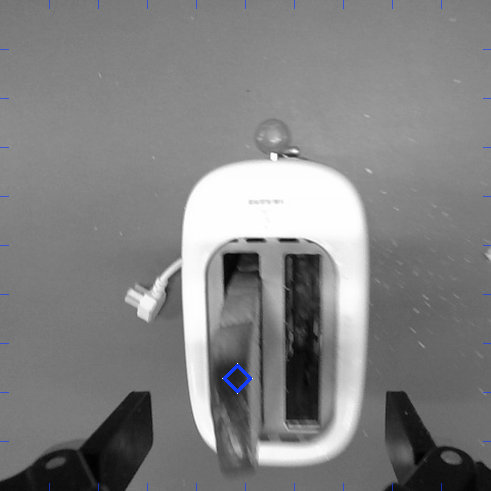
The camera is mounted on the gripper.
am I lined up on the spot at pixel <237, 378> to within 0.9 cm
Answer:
No
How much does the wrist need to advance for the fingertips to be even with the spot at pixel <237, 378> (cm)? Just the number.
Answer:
3.7
